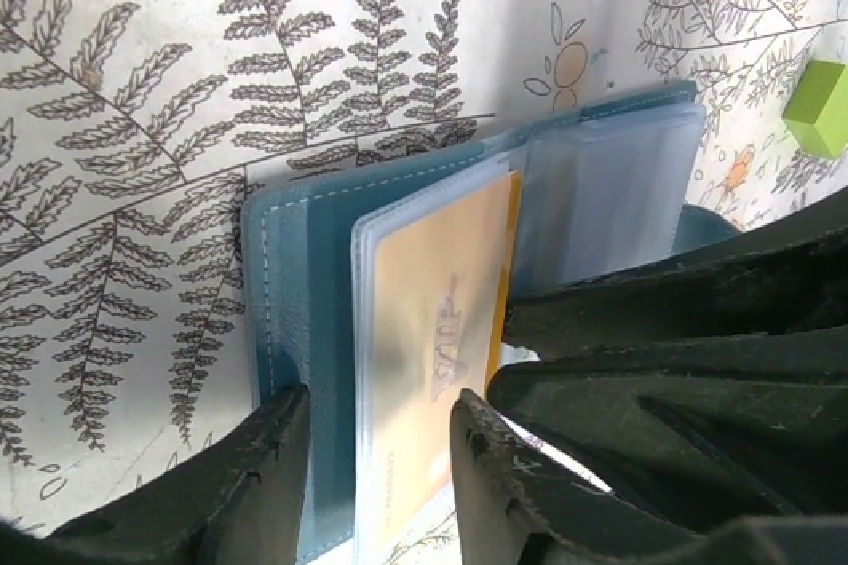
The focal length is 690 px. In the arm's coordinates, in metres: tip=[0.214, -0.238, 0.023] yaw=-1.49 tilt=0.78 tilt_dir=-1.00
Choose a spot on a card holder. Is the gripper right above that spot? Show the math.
Card holder: at (299, 216)
Where the gripper would land: (374, 401)
Gap right in the picture ≈ -0.010 m
Gap up in the picture ≈ 0.043 m
Picture right, in the arm's axes = (cos(yaw), sin(yaw)) = (cos(-1.49), sin(-1.49)) = (0.081, -0.997)
Picture up, in the arm's axes = (-sin(yaw), cos(yaw)) = (0.997, 0.081)
Move = gap right · picture right + gap up · picture up = -0.010 · (0.081, -0.997) + 0.043 · (0.997, 0.081) = (0.042, 0.013) m
New position = tip + move = (0.214, -0.238) + (0.042, 0.013) = (0.256, -0.225) m
Distance to move = √(0.042² + 0.013²) = 0.044 m
Lined up (within 0.02 m)? 0.044 ≥ 0.02, so no
